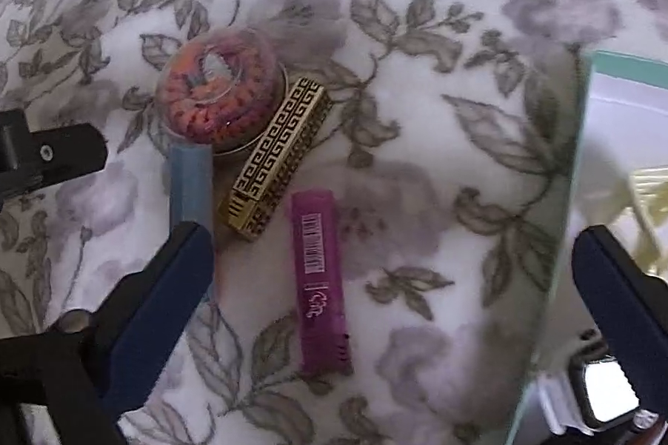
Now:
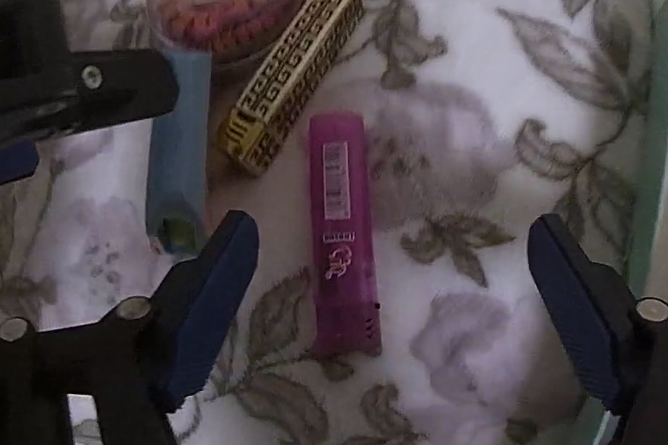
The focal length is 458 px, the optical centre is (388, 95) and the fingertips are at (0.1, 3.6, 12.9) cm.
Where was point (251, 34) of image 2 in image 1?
[242, 128]
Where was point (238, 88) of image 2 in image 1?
[234, 173]
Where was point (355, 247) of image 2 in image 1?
[328, 293]
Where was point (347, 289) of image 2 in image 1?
[324, 325]
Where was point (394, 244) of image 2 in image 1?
[360, 290]
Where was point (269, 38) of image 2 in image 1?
[257, 130]
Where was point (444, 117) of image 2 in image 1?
[397, 189]
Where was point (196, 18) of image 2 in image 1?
[197, 115]
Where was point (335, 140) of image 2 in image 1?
[312, 212]
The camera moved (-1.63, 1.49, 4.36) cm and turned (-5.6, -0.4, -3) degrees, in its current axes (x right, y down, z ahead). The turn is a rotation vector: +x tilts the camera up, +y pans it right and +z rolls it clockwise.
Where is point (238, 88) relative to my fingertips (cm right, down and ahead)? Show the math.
Same point in image 1: (234, 173)
Lens distortion: too large to triangulate
Estimated depth ≈ 17.8 cm
Right of the camera ≈ -6.1 cm
Down from the camera ≈ -0.3 cm
From the fingertips = (right, down, depth) - fingertips = (-6.1, -0.3, 17.8) - (0.1, 3.6, 12.9) = (-6.2, -3.9, 4.9) cm
Between the fingers? no
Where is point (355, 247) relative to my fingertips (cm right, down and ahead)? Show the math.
Same point in image 1: (328, 293)
Lens distortion: too large to triangulate
Estimated depth ≈ 13.6 cm
Right of the camera ≈ -1.0 cm
Down from the camera ≈ 4.7 cm
From the fingertips = (right, down, depth) - fingertips = (-1.0, 4.7, 13.6) - (0.1, 3.6, 12.9) = (-1.1, 1.1, 0.7) cm
Between the fingers? maybe
